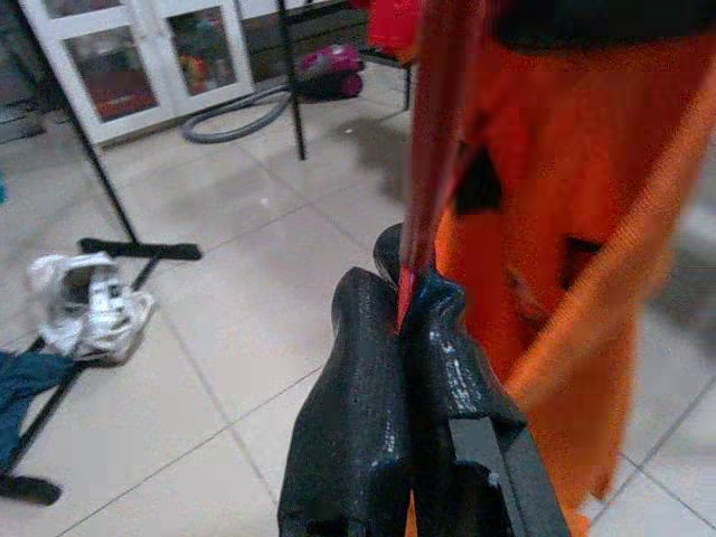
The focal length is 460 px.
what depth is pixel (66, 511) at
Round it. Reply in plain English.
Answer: The depth is 32 inches.
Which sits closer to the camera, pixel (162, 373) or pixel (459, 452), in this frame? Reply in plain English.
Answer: Looks like pixel (459, 452).
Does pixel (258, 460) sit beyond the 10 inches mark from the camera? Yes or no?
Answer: yes
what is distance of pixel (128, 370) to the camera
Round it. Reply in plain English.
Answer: 39 inches.
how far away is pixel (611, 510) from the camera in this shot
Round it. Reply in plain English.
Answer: Pixel (611, 510) sits about 30 inches away.
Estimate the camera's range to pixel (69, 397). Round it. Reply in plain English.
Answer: It's roughly 38 inches from the lens.
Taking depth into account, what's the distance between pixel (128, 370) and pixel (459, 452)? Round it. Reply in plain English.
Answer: approx 43 inches
